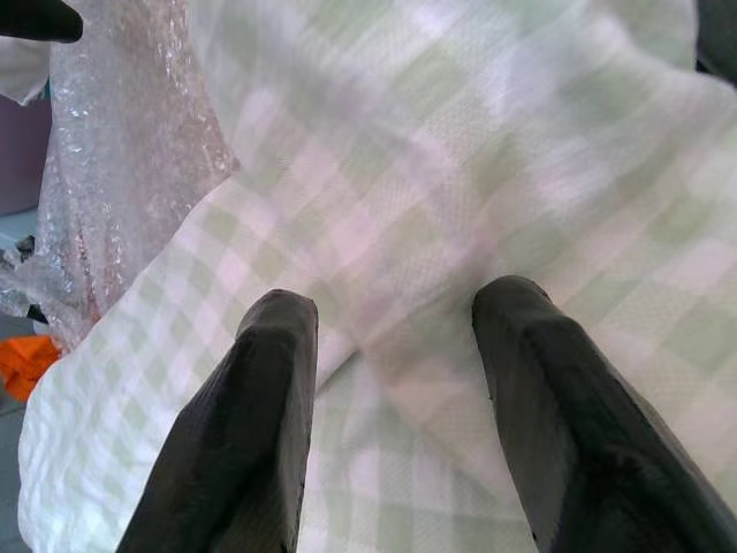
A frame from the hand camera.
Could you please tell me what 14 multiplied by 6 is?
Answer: 14 multiplied by 6 is 84.
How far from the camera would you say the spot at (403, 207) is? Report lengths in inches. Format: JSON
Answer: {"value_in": 4}
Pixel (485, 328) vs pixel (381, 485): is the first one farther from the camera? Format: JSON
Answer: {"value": false}
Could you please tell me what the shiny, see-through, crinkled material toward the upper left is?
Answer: It looks like clear plastic bubble wrap.
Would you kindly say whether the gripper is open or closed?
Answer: The gripper is open, with a clear gap between its two fingers.
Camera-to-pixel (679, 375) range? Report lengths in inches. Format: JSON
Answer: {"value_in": 4}
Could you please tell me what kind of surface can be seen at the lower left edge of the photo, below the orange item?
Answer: A grey floor, seemingly tiled
